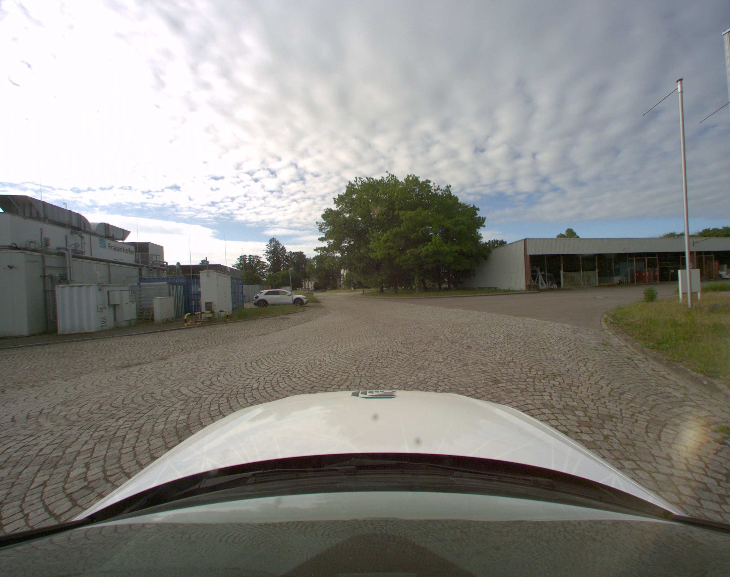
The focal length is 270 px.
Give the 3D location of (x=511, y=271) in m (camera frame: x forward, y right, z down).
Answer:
(31.29, 16.23, -1.77)

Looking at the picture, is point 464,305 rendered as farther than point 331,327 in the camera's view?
Yes

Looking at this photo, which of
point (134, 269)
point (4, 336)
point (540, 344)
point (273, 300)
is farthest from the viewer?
point (273, 300)

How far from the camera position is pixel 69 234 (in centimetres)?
1398

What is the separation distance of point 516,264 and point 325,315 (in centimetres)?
2401

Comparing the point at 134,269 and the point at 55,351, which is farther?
the point at 134,269

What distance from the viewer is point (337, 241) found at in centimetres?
3521

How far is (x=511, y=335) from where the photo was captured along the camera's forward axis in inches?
283

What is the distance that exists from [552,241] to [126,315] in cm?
3620

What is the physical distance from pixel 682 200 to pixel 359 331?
12353 mm

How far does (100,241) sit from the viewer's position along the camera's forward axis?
16.2m

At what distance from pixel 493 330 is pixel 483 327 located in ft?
2.02

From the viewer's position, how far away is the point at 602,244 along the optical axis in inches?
1240

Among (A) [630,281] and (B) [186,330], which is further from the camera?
(A) [630,281]

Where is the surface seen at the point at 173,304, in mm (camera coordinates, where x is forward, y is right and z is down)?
(15140, -10887, 939)

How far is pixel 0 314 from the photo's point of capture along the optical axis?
11.0 m

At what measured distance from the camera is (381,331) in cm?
873

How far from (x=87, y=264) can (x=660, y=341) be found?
22.8 metres

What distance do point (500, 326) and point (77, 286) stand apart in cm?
1676

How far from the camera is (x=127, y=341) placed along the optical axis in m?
10.00

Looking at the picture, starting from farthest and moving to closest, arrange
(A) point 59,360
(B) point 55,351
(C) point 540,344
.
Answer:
(B) point 55,351 > (A) point 59,360 > (C) point 540,344

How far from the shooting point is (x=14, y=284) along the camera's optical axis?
36.4ft

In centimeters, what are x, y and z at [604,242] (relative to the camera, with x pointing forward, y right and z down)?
(3163, 2718, -508)
